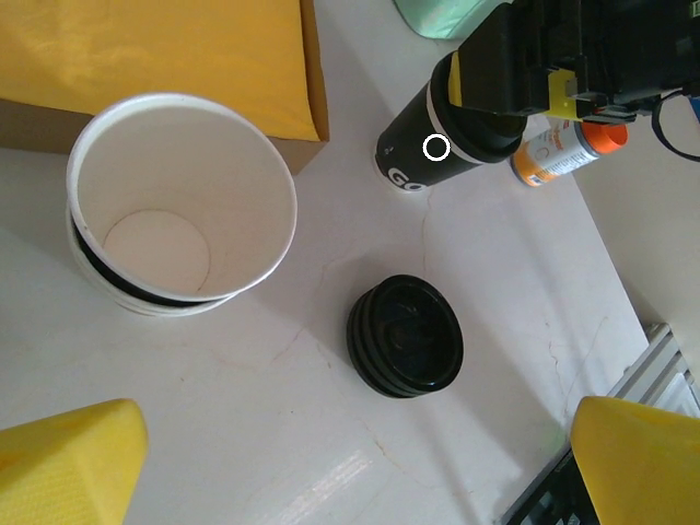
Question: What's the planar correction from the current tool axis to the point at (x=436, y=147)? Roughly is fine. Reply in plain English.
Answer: Adjust 60 mm to the right and 10 mm up.

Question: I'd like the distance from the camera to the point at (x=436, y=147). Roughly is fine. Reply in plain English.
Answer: Maybe 321 mm.

